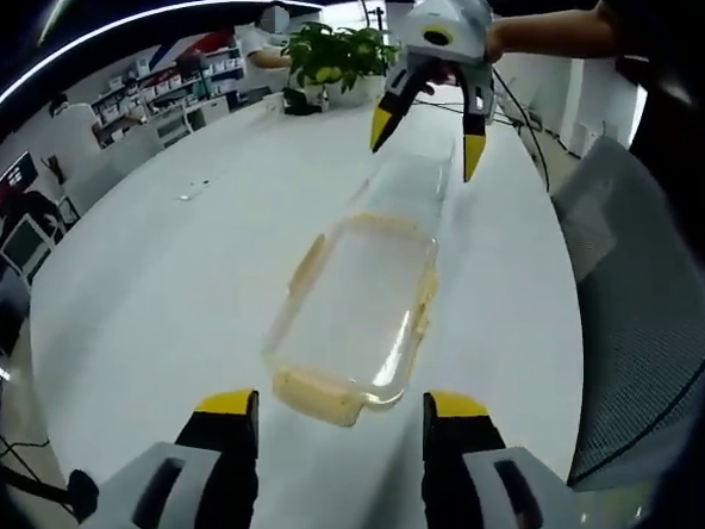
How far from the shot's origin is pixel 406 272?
228 millimetres

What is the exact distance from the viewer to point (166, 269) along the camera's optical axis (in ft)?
0.810

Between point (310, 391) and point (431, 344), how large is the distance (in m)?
0.096

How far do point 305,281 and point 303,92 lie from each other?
81.5 centimetres

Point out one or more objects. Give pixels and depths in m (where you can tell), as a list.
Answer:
- clear lid (412, 186)
- potted plant (334, 60): 0.569 m
- grey mesh chair (644, 328)
- clear plastic container (351, 305)
- white table (156, 280): 0.236 m

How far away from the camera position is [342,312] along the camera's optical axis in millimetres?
202

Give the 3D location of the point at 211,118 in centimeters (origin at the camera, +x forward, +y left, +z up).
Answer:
(252.1, 181.6, 194.7)

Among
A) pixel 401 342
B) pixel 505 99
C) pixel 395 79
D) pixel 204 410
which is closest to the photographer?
pixel 204 410

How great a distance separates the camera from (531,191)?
0.340 metres

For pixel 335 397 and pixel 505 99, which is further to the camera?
pixel 505 99

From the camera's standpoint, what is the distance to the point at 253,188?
355mm

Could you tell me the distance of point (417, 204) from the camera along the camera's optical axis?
0.302 meters

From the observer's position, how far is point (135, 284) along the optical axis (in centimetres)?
23.4

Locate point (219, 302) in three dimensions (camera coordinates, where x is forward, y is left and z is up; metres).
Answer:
(0.213, 0.125, -0.034)

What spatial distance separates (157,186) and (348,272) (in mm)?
535

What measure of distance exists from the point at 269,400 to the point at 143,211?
464 mm

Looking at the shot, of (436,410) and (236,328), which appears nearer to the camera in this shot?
(436,410)

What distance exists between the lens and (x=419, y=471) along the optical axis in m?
0.116
